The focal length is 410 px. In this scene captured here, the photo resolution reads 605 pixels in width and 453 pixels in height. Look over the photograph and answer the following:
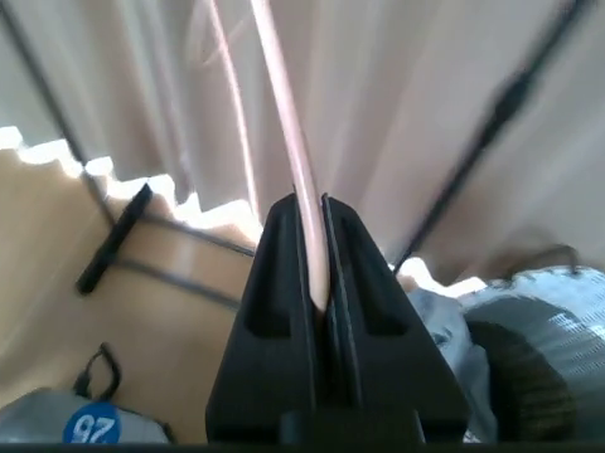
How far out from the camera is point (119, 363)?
978mm

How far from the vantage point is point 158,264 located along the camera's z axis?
1.10 meters

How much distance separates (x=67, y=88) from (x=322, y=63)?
2.033 feet

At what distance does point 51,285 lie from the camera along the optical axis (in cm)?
105.0

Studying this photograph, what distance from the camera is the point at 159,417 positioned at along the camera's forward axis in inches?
36.57

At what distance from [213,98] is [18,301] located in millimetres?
746

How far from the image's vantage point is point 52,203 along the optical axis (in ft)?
3.80

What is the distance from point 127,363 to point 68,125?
2.066 ft

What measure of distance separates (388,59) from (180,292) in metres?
0.75

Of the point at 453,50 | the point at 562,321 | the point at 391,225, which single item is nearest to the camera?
the point at 453,50

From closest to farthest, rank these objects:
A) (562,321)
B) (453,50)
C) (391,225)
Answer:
(453,50) → (562,321) → (391,225)

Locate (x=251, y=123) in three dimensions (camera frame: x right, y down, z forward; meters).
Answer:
(-0.115, -0.229, 0.914)

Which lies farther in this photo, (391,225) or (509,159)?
(391,225)

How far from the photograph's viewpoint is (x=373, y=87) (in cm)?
75.8

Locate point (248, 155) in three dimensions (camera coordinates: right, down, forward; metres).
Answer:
(-0.133, -0.175, 1.009)

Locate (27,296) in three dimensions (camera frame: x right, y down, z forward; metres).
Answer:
(-0.722, 0.183, 1.031)

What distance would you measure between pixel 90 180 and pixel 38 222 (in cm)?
18.5

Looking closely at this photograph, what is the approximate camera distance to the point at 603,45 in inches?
24.32

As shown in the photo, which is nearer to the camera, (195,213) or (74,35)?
(74,35)

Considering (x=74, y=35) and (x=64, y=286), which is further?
(x=64, y=286)

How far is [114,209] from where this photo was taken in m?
1.16

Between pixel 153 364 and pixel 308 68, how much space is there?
76.5cm

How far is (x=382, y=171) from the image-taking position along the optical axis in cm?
94.7
